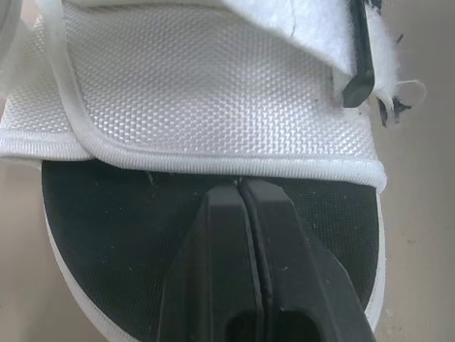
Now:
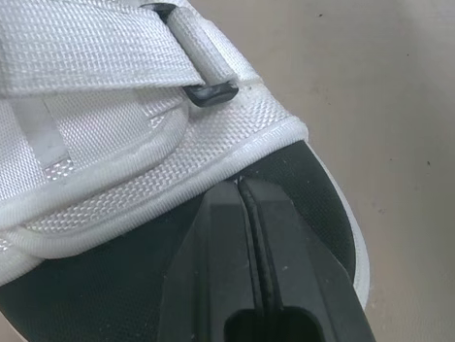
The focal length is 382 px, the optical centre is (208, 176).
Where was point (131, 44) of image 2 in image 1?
moved
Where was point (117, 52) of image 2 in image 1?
moved
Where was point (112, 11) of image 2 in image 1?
moved
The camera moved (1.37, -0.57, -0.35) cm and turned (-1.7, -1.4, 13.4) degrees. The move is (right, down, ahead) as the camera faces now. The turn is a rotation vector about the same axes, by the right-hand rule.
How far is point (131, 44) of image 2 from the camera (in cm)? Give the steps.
Same point in image 1: it moved, so can't triangulate
Depth by eye ≈ 8.4 cm
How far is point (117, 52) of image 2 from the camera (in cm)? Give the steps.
Same point in image 1: it moved, so can't triangulate
Depth by eye ≈ 8.1 cm
